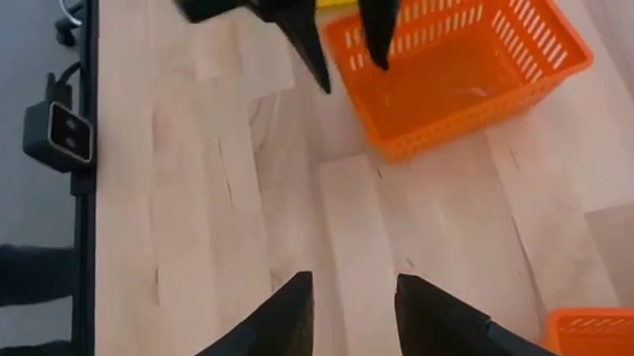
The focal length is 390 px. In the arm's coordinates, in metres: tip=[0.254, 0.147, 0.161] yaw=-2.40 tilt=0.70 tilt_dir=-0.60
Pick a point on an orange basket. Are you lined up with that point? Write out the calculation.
Orange basket: pixel (484, 53)
Where the gripper would land if lowered vertically: (385, 322)
Gap right in the image ≈ 0.093 m
Gap up in the image ≈ 0.217 m
Image right, in the arm's axes = (cos(yaw), sin(yaw)) = (cos(-2.40), sin(-2.40)) = (-0.737, -0.675)
Image up, in the arm's axes = (-sin(yaw), cos(yaw)) = (0.675, -0.737)
Move = gap right × image right + gap up × image up = 0.093 × (-0.737, -0.675) + 0.217 × (0.675, -0.737) = (0.078, -0.223) m
New position = tip + move = (0.254, 0.147) + (0.078, -0.223) = (0.332, -0.076) m
Length of the move = √(0.078² + (-0.223)²) = 0.236 m
Lined up (within 0.02 m)? 0.236 ≥ 0.02, so no
